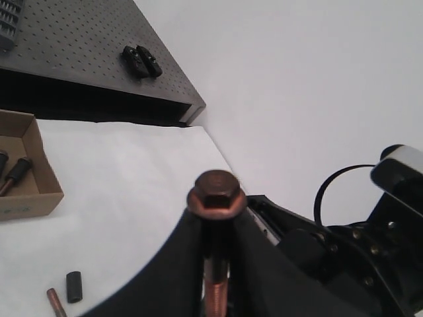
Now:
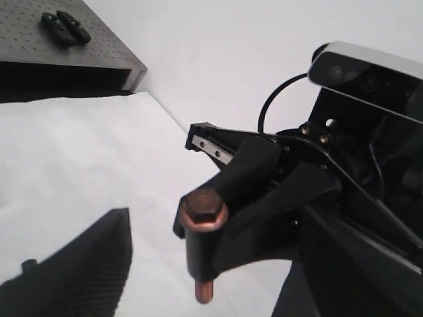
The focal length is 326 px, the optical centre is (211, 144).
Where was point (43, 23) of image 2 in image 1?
[124, 55]
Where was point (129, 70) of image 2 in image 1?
[190, 105]
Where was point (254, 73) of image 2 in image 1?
[311, 125]
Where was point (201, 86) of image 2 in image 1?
[255, 129]
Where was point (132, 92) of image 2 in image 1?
[188, 125]
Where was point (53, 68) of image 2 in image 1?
[126, 95]
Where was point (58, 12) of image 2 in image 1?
[138, 46]
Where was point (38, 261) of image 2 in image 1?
[82, 277]
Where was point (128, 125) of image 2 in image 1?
[181, 156]
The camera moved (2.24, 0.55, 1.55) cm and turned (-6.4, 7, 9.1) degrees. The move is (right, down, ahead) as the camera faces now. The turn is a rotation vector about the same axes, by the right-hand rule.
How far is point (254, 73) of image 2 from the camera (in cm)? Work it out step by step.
Same point in image 1: (311, 125)
Lens distortion: small
Corrected for the turn = (311, 125) rotated by (6.4, -7, -9.1) degrees = (263, 77)
Shift in x = 263 − 254 = 9 px, too small to triangulate
Estimated depth ≈ 78.8 cm
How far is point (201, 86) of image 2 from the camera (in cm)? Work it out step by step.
Same point in image 1: (255, 129)
Lens distortion: small
Corrected for the turn = (255, 129) rotated by (6.4, -7, -9.1) degrees = (209, 89)
Shift in x = 209 − 201 = 8 px, too small to triangulate
Estimated depth ≈ 86.5 cm
